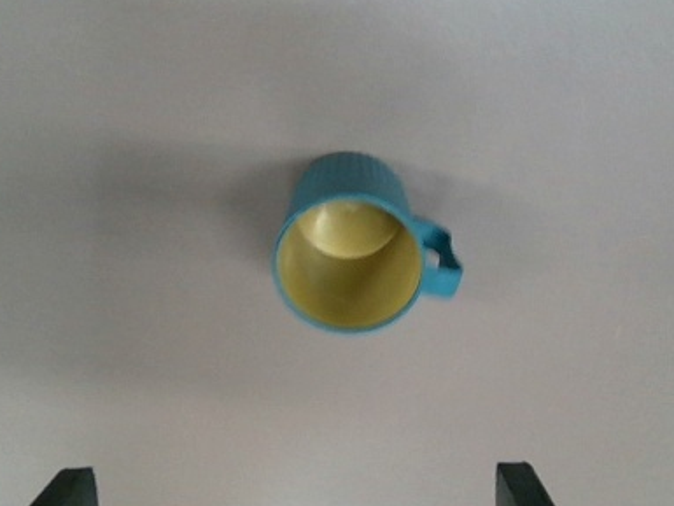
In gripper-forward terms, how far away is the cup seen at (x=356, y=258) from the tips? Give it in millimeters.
I'd say 295 millimeters.
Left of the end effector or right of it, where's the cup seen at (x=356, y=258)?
The cup seen at (x=356, y=258)? right.
